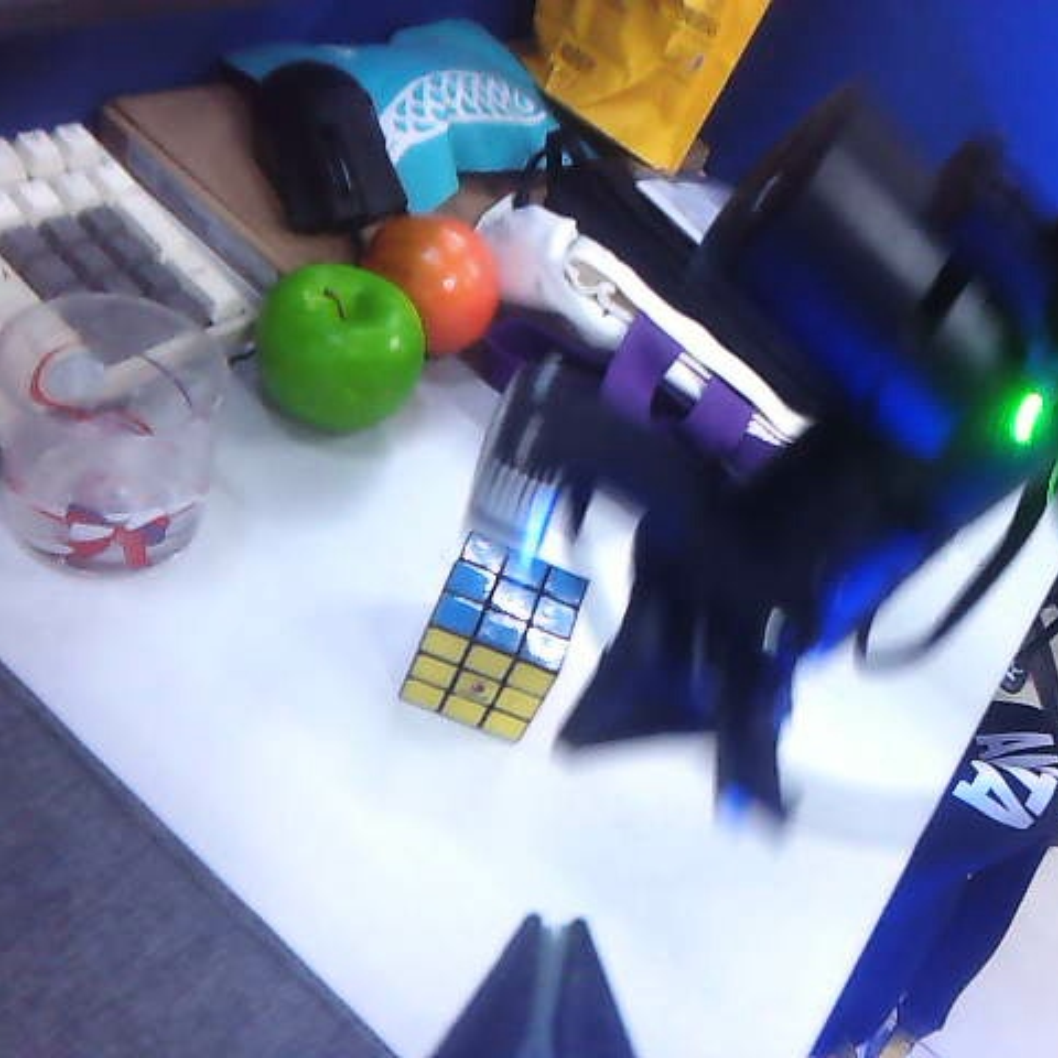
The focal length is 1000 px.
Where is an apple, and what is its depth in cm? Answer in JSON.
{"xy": [340, 342], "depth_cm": 46.9}
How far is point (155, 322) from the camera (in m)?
0.41
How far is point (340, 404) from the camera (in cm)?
48.3
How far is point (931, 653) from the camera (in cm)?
59.7
